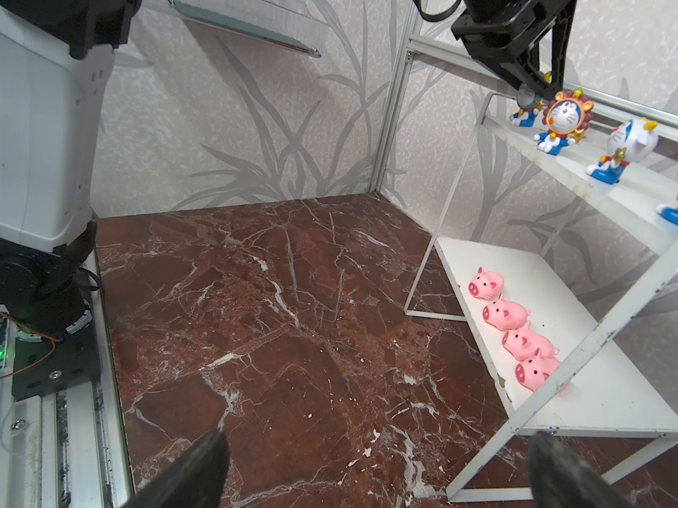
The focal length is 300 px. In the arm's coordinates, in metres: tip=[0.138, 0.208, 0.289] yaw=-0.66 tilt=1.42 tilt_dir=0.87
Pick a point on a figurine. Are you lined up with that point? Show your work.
Figurine: pixel (633, 139)
Where the gripper would land if it went straight down: below the image
Gap right in the image ≈ 0.176 m
Gap up in the image ≈ 0.177 m
Image right, in the arm's axes = (cos(yaw), sin(yaw)) = (cos(-0.66), sin(-0.66)) = (0.790, -0.613)
Image up, in the arm's axes = (-sin(yaw), cos(yaw)) = (0.613, 0.790)
Move = gap right × image right + gap up × image up = 0.176 × (0.790, -0.613) + 0.177 × (0.613, 0.790) = (0.248, 0.032) m
Target = tip + move = (0.138, 0.208) + (0.248, 0.032) = (0.386, 0.240) m
Length of the move = √(0.248² + 0.032²) = 0.250 m
Lined up (within 0.02 m)? 0.250 ≥ 0.02, so no
